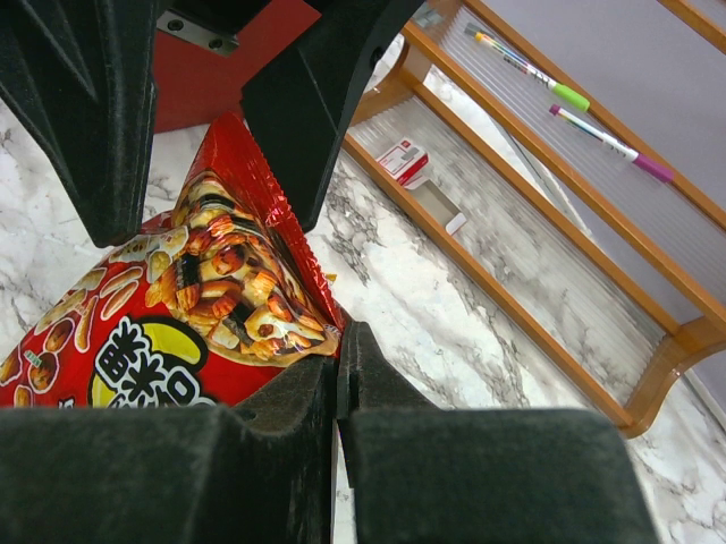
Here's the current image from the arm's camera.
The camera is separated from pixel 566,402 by 47.8 cm.
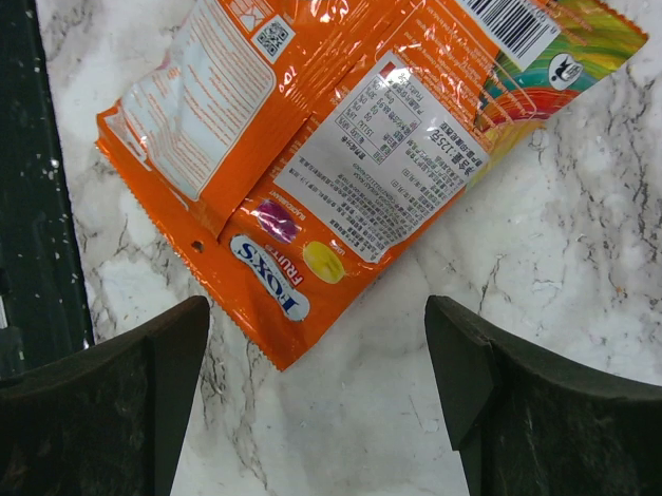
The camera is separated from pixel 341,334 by 18.6 cm.
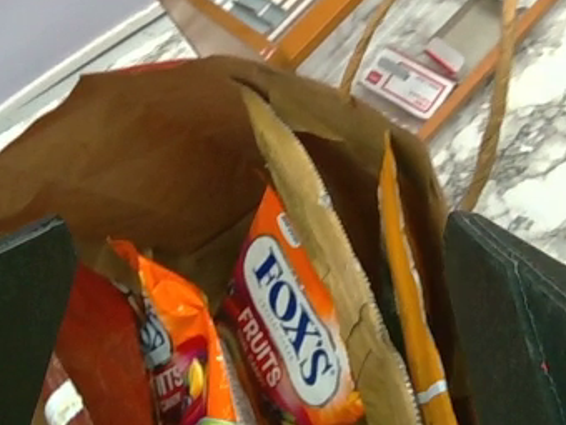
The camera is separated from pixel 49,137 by 30.2 cm.
